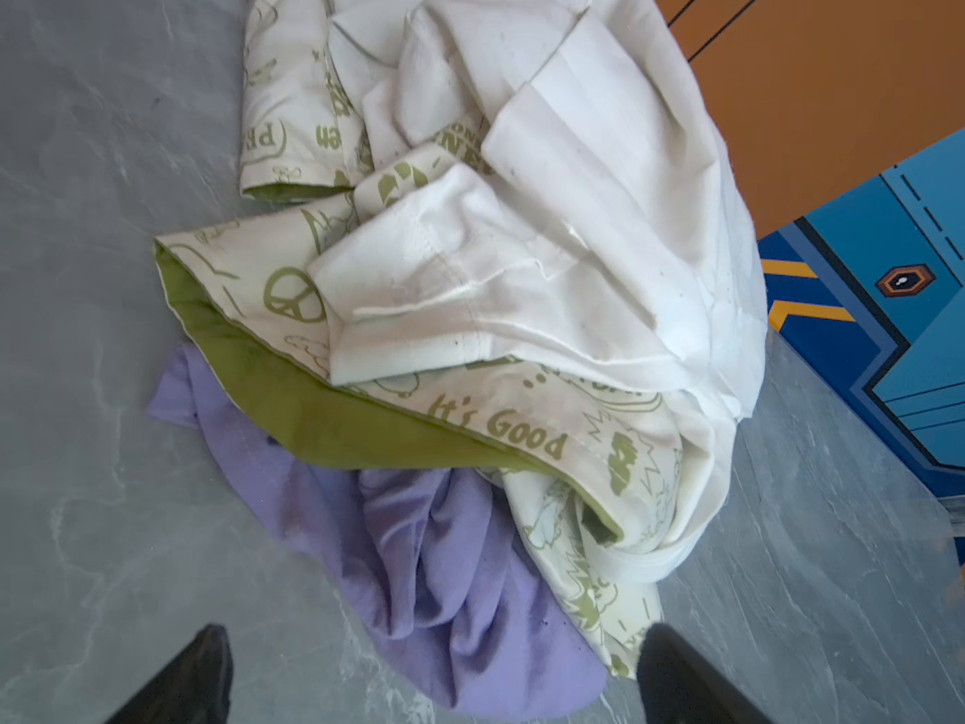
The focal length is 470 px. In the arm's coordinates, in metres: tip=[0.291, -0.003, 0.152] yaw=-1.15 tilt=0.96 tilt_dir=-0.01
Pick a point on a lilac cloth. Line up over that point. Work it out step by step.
Lilac cloth: pixel (411, 537)
Where the gripper would land: (271, 616)
Gap right in the picture ≈ 0.044 m
Gap up in the picture ≈ 0.029 m
Picture right, in the arm's axes = (cos(yaw), sin(yaw)) = (cos(-1.15), sin(-1.15)) = (0.408, -0.913)
Picture up, in the arm's axes = (-sin(yaw), cos(yaw)) = (0.913, 0.408)
Move = gap right · picture right + gap up · picture up = 0.044 · (0.408, -0.913) + 0.029 · (0.913, 0.408) = (0.044, -0.028) m
Target = tip + move = (0.291, -0.003) + (0.044, -0.028) = (0.335, -0.031) m
Distance to move = √(0.044² + (-0.028)²) = 0.052 m
Lined up before moving (within 0.02 m)? 0.052 ≥ 0.02, so no
